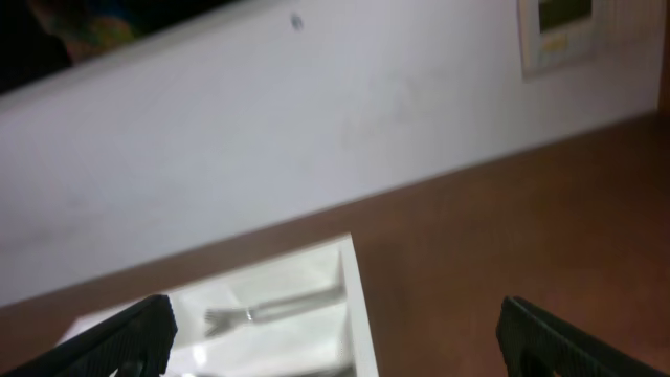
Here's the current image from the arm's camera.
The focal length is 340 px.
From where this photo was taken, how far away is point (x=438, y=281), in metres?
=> I'd say 0.415 metres.
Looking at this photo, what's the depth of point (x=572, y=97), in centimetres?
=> Close to 60.3 centimetres.
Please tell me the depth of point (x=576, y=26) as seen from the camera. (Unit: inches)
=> Maybe 21.8 inches.
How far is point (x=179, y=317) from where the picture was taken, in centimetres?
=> It's roughly 46.1 centimetres from the lens.
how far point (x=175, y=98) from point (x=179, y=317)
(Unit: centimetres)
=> About 36.1 centimetres apart.
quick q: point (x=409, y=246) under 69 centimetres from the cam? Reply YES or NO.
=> YES
